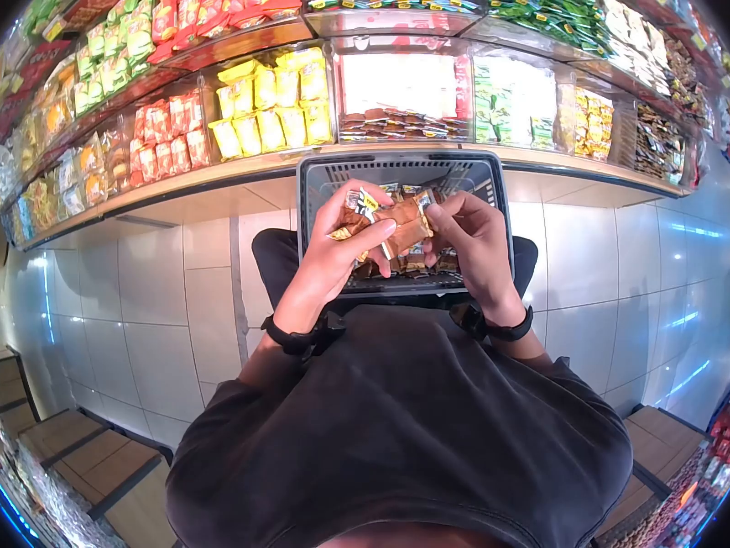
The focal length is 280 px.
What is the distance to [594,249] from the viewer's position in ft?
3.785

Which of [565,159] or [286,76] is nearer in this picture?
[286,76]

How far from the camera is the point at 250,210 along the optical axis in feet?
3.884

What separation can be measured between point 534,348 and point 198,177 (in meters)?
0.818

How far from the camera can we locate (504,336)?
1.083 feet

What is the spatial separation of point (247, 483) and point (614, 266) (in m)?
1.848

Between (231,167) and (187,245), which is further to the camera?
(187,245)

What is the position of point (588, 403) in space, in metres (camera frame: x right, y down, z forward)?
(0.219, 0.125, 0.186)

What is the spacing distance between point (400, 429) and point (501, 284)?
0.183 m

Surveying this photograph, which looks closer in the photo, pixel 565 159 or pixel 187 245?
pixel 565 159

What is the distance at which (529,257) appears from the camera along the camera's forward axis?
0.634 meters

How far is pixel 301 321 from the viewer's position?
0.334m

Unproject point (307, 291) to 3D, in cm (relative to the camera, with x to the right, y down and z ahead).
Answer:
(-6.2, 1.9, 30.2)

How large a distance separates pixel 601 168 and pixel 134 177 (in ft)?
4.503

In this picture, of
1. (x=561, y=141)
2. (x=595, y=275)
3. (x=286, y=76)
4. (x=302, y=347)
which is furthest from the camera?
(x=595, y=275)

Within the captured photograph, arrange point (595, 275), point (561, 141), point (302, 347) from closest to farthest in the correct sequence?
point (302, 347) → point (561, 141) → point (595, 275)

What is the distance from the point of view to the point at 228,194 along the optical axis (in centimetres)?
115.2

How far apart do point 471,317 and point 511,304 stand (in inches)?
2.96

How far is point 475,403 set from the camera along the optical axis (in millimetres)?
216

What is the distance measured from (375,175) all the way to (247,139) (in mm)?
328

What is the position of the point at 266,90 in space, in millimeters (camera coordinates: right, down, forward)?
(-212, -398, 488)

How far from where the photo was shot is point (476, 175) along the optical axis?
2.226 feet

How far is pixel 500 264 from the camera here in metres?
0.276
